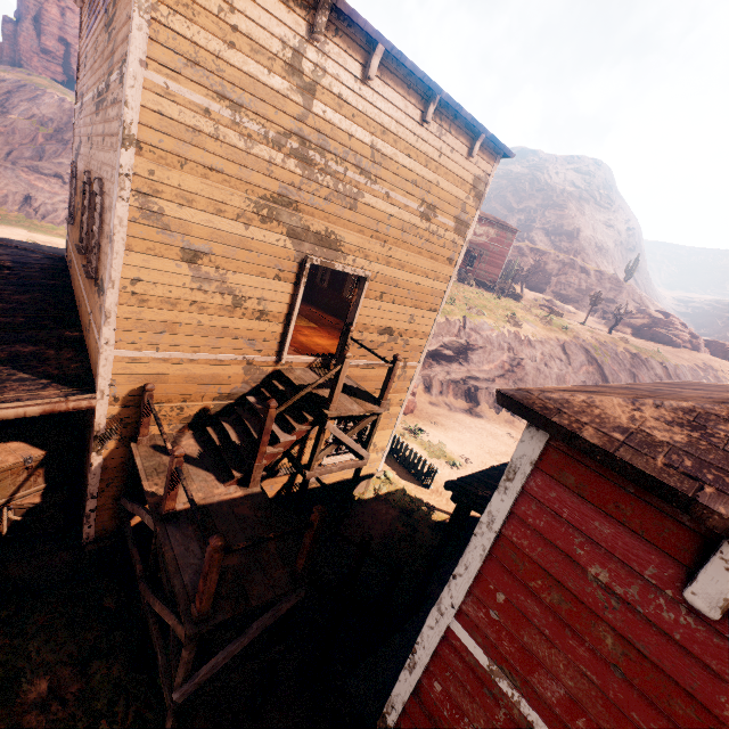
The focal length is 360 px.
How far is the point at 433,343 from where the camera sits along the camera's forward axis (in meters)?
25.5

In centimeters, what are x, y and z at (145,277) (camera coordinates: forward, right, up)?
(577, -347, 138)

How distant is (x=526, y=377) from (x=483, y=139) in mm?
20440

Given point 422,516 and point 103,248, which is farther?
point 422,516

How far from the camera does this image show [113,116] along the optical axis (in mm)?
5547

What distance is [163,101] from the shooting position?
502 cm

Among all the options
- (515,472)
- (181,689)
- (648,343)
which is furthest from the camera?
(648,343)

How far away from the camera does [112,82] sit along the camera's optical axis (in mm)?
5777

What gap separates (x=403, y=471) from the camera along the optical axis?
14758 mm

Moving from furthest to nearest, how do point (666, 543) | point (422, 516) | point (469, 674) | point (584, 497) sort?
1. point (422, 516)
2. point (469, 674)
3. point (584, 497)
4. point (666, 543)

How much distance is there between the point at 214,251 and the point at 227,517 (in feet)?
14.3

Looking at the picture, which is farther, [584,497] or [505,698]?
[505,698]

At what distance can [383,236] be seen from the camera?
27.2 ft

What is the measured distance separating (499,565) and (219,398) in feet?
20.3

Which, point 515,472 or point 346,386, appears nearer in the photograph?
point 515,472

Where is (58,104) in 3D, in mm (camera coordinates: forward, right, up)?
(42719, -35844, 30504)

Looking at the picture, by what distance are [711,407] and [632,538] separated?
1132mm

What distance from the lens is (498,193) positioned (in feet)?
232

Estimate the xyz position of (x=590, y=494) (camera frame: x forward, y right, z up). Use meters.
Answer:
(2.48, 1.54, -0.89)

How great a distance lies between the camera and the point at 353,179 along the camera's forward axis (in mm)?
7246

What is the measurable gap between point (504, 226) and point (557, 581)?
142 feet

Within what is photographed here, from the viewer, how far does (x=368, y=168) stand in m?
7.33

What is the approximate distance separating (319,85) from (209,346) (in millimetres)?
4930
